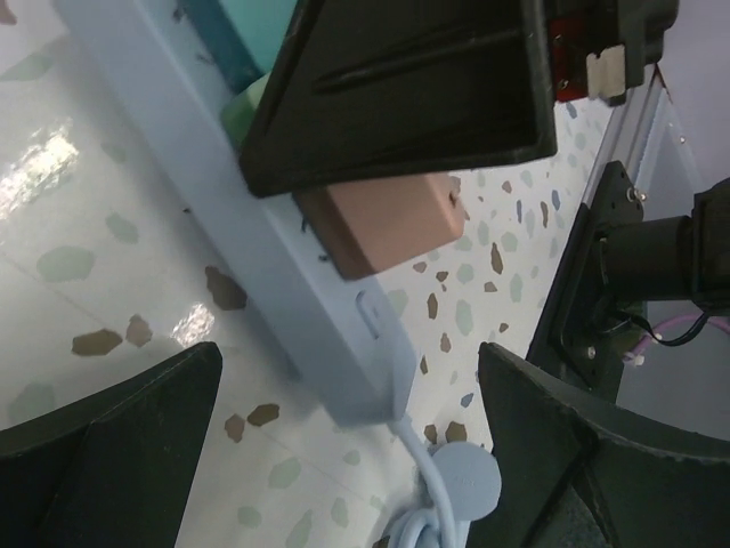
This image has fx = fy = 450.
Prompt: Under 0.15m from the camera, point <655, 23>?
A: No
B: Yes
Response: B

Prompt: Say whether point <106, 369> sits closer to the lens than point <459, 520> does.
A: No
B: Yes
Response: B

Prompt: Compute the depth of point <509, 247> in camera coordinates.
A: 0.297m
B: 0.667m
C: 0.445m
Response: A

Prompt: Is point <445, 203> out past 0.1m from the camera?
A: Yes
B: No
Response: A

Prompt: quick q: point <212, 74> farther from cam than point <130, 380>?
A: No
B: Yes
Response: B

